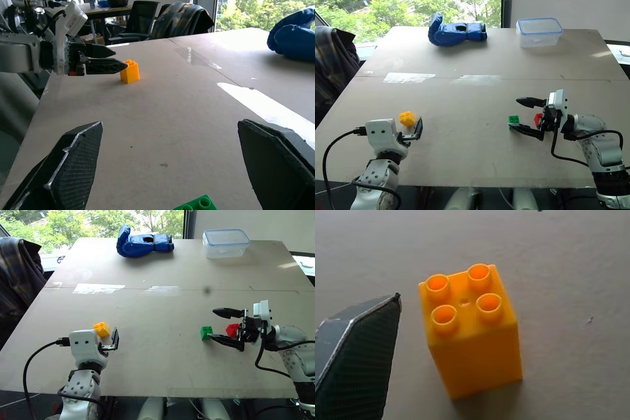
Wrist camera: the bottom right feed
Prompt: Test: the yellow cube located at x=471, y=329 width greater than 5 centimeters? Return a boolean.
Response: False

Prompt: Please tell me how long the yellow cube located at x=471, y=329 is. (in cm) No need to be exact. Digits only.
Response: 5

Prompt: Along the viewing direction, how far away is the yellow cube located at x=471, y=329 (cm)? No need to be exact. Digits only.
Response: 12

